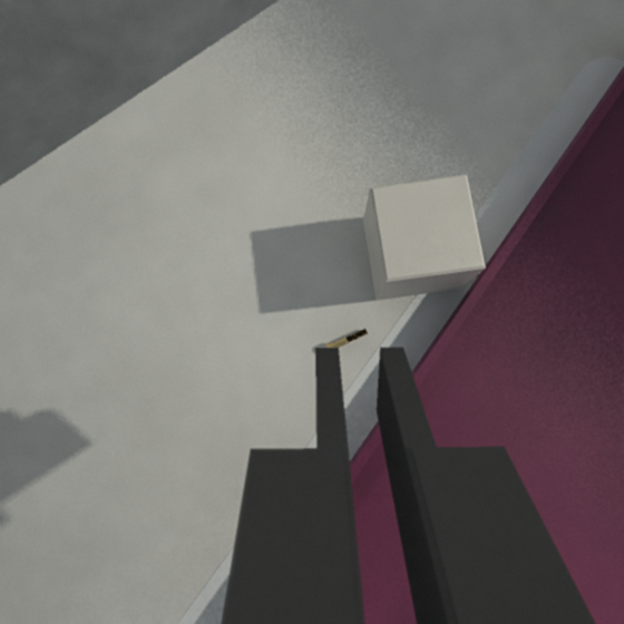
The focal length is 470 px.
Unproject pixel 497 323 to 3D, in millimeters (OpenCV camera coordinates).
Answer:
(75, 5, 191)

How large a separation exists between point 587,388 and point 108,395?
193 millimetres

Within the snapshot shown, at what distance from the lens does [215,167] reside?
21.0cm

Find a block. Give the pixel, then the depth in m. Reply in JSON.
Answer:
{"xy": [421, 236], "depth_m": 0.165}

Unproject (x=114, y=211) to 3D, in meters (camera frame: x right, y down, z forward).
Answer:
(-0.087, -0.044, 0.209)

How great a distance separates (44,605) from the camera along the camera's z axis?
0.183 meters

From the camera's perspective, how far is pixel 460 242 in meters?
0.165

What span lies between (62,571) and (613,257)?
253 millimetres

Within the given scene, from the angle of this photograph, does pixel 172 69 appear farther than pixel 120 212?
Yes

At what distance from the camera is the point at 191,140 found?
0.698 ft

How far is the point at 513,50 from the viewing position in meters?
0.215

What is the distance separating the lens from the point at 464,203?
6.57 inches

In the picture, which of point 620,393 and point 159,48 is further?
point 159,48

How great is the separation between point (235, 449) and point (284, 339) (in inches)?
1.91

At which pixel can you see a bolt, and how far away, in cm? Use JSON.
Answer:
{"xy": [348, 339], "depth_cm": 19.2}

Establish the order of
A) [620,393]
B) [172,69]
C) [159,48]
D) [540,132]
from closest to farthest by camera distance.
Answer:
[620,393] < [540,132] < [159,48] < [172,69]

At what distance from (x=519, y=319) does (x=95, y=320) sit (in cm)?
17.6

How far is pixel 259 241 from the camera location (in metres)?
0.204

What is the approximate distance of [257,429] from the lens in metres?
0.191
